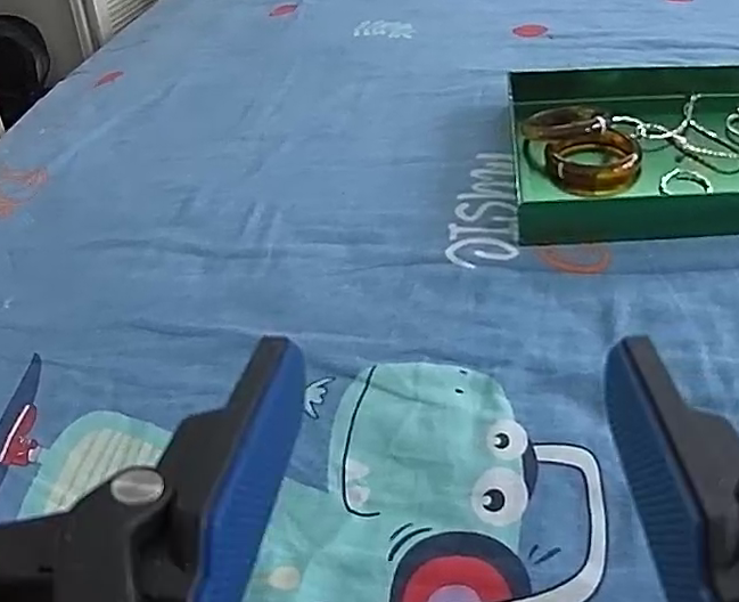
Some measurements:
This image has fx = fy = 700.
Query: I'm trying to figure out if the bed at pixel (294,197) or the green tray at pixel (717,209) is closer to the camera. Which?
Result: the green tray
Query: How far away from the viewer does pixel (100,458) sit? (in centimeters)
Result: around 38.4 cm
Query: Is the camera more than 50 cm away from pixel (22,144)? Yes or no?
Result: yes
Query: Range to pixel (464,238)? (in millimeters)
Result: around 470 mm
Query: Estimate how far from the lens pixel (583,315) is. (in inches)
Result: around 15.8 in
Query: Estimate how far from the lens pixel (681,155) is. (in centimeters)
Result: around 50.8 cm
